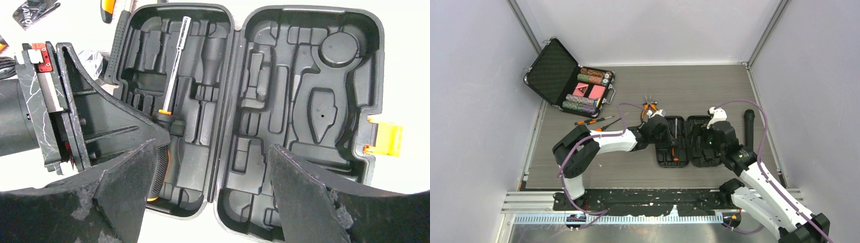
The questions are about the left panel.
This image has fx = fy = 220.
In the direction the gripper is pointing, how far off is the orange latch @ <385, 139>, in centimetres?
4.9
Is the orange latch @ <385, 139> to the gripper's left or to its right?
right
